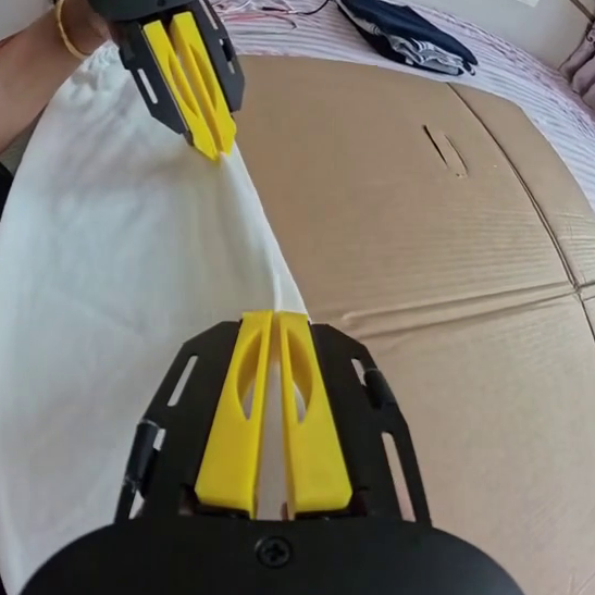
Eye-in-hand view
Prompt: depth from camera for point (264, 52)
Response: 636 mm.

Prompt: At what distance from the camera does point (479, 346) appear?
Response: 408 mm.

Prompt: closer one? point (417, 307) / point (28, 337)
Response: Point (28, 337).

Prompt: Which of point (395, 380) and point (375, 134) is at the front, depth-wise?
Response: Point (395, 380).

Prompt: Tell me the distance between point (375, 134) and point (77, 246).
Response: 558 mm.

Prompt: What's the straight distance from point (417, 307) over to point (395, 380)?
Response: 110 mm.

